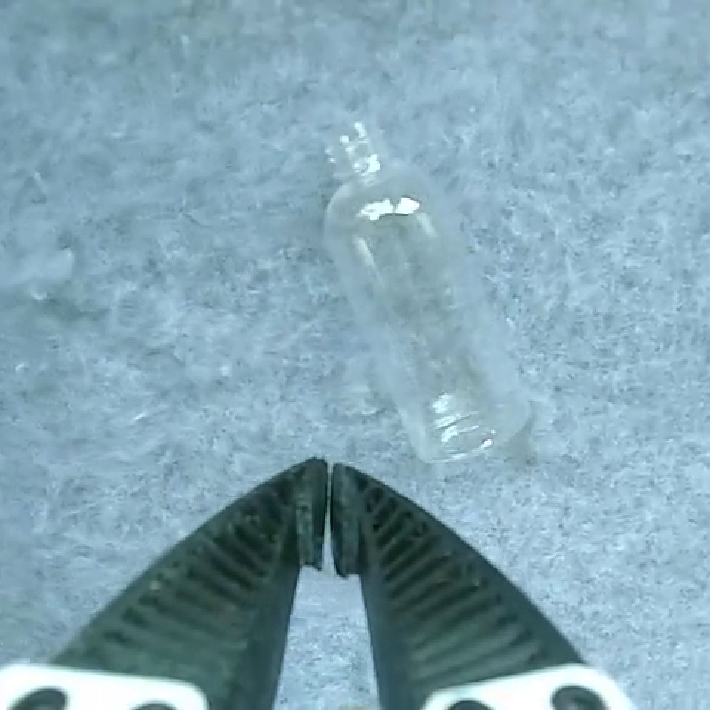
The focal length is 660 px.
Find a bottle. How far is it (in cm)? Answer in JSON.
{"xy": [395, 243], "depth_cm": 23.7}
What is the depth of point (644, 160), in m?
0.232
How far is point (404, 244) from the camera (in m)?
0.237
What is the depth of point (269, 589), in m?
0.095
